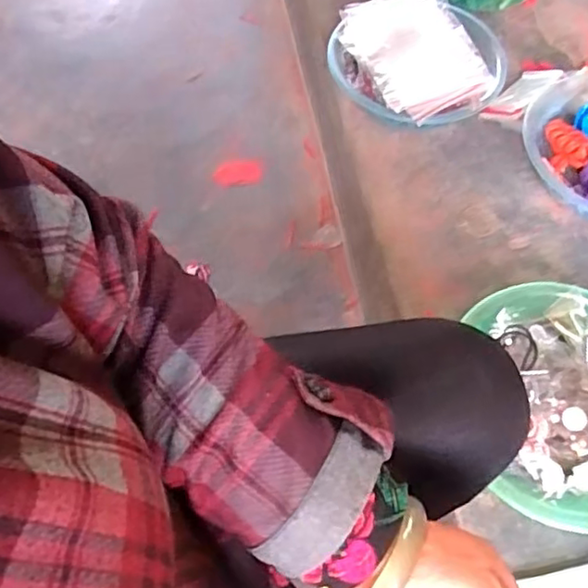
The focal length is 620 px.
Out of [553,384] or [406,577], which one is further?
[553,384]

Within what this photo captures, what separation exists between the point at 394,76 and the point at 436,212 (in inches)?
7.00

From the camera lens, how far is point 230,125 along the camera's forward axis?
3.572ft

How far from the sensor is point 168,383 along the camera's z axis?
0.33m

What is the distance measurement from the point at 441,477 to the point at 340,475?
14.4 cm

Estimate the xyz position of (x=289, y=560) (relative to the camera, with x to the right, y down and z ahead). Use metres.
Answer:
(-0.002, 0.139, 0.340)

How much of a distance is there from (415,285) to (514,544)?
290mm

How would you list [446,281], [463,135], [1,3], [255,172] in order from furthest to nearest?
[1,3]
[255,172]
[463,135]
[446,281]

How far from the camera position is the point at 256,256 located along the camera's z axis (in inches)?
37.52

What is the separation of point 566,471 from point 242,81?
88.6 centimetres

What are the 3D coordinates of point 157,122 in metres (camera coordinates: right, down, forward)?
(-0.243, -0.311, 1.109)

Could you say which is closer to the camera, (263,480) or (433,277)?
(263,480)

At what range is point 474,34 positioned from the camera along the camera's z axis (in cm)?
79.8

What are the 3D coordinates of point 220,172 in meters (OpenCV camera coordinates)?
(-0.121, -0.206, 1.036)

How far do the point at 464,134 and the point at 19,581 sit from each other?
0.78 m

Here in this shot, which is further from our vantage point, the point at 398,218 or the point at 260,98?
the point at 260,98

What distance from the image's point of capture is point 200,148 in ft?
3.50

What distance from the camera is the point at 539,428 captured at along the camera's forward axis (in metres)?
0.58

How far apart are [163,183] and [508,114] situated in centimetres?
55.9

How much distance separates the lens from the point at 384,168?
2.613ft

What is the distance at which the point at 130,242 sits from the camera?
0.33 m

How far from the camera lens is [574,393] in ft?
1.98

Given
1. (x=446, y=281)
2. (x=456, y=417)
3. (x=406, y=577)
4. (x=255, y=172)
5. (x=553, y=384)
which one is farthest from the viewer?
(x=255, y=172)
